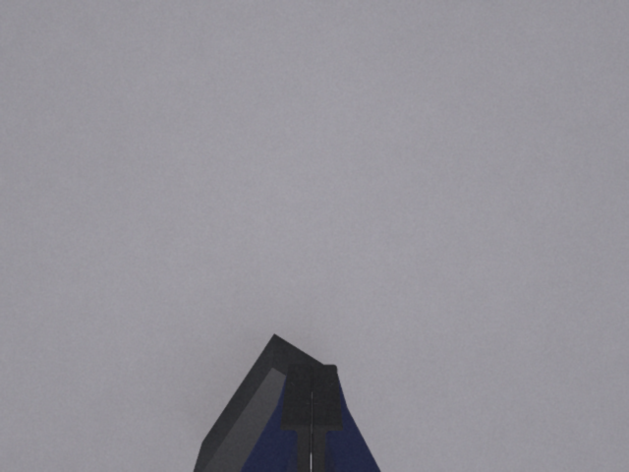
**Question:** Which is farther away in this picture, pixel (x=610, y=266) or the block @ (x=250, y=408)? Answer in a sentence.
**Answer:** Depth comparison of pixel (x=610, y=266) and the block @ (x=250, y=408): the farther is pixel (x=610, y=266).

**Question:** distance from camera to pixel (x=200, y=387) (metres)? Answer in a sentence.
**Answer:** From the viewpoint of this photo, pixel (x=200, y=387) is 0.245 m away.

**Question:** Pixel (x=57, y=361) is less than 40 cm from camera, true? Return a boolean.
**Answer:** True

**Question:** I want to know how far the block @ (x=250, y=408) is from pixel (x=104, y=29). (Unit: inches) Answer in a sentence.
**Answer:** The straight-line distance between the block @ (x=250, y=408) and pixel (x=104, y=29) is 6.4 in.

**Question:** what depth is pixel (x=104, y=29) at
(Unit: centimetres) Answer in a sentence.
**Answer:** Pixel (x=104, y=29) is at a depth of 22.6 cm.

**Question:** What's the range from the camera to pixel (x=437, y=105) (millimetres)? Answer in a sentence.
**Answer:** The estimated depth of pixel (x=437, y=105) from the camera is 237 mm.

